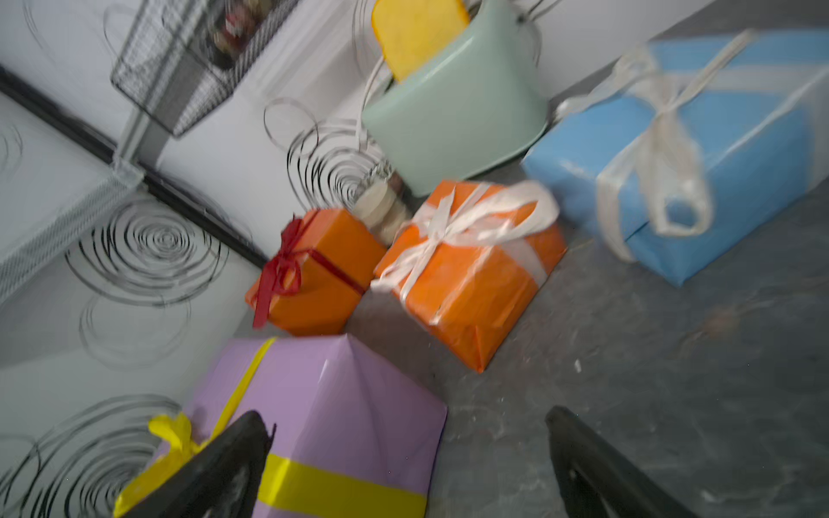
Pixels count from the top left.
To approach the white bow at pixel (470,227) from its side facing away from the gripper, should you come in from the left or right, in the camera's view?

Right

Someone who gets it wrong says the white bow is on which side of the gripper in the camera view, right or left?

Left

